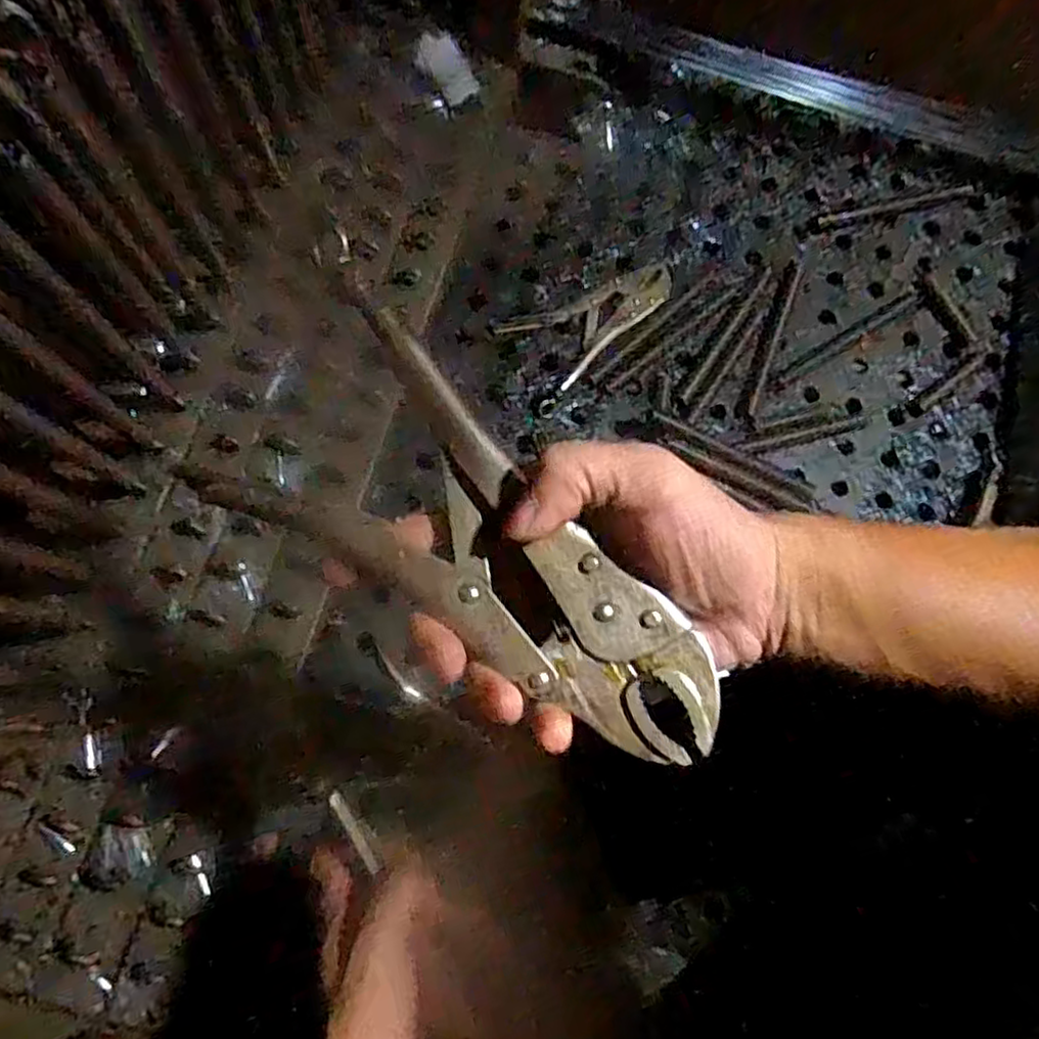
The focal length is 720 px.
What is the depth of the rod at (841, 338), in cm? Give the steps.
Opposite edges: (777, 379), (919, 296)
Physical size across the view ~ 19.5 cm
Apparent size = sqrt((919 - 777)**2 + (379 - 296)**2) = 164 px
Distance from the camera = focal length * physical size / apparent size = 720 * 19.5 / 164 = 85.6 cm
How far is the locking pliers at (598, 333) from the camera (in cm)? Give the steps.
Opposite edges: (494, 334), (671, 264)
Physical size across the view ~ 21.7 cm
Apparent size = sqrt((671 - 494)**2 + (334 - 264)**2) = 190 px
Distance from the camera = focal length * physical size / apparent size = 720 * 21.7 / 190 = 82.2 cm
